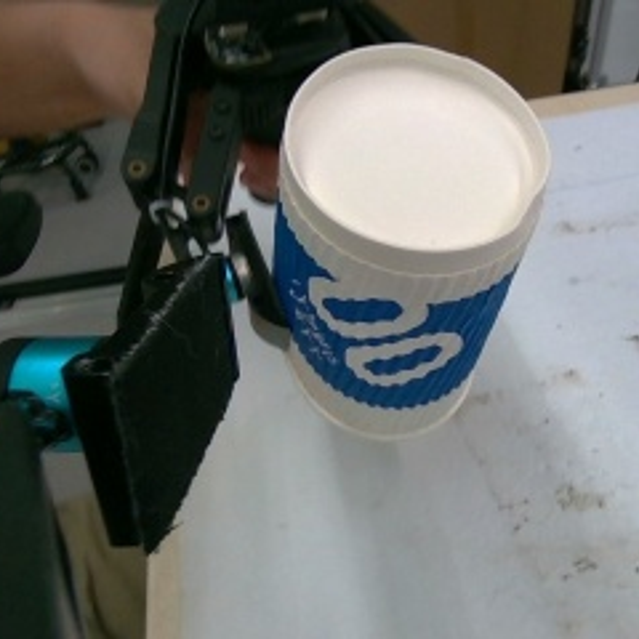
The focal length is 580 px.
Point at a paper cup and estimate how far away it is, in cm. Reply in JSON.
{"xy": [414, 158], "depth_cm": 13.9}
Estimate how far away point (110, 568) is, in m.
0.340
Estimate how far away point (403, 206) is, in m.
0.132
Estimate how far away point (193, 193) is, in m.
0.174
